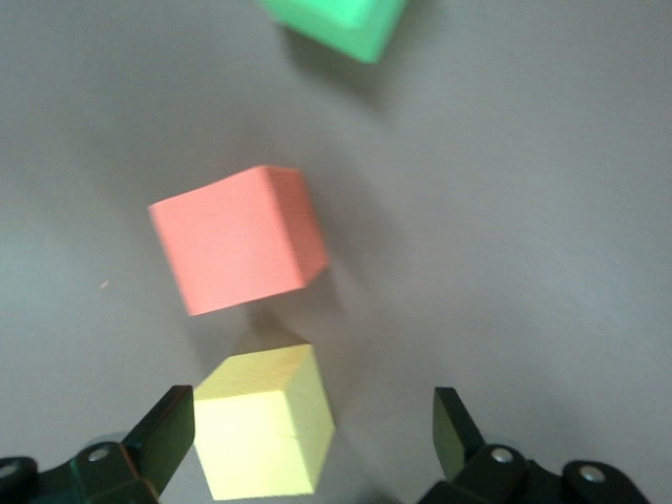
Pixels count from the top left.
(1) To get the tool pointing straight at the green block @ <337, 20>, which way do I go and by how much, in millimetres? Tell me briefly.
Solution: Slide 10 mm to the right and 160 mm up.
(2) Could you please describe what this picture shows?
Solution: The picture shows a green, a coral-red and a pale yellow block on a plain grey surface, with the two black fingers of a gripper at the bottom edge.
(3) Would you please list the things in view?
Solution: There is a green block, a red block, a yellow block and a black two-fingered gripper on a grey surface.
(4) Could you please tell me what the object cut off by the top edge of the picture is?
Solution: It is a green block.
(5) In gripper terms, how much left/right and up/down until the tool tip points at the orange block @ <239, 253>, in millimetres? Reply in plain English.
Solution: 37 mm to the left and 61 mm up in the tool frame.
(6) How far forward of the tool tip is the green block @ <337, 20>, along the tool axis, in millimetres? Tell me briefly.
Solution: About 18 mm.
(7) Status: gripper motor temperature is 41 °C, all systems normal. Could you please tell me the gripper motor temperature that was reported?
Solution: The reported gripper motor temperature is 41 °C.
